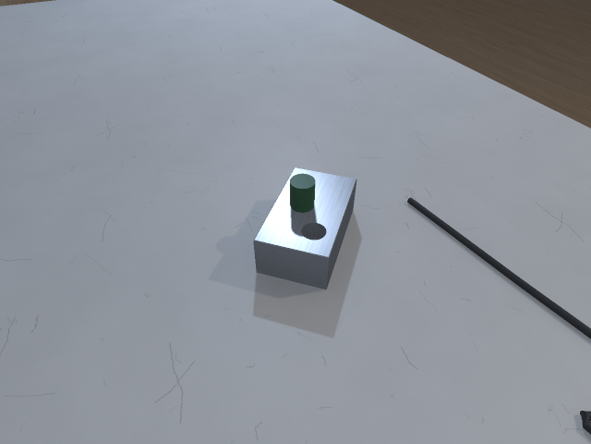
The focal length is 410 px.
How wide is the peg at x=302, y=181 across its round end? 1.6 cm.
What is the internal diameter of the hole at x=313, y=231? 1.5 cm.
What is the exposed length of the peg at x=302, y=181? 1.9 cm.
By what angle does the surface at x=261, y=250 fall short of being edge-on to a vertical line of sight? 0 degrees.
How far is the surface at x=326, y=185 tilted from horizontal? 0 degrees.
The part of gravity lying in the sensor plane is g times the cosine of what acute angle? 42 degrees.
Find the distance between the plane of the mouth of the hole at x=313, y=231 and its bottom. 1.2 cm.
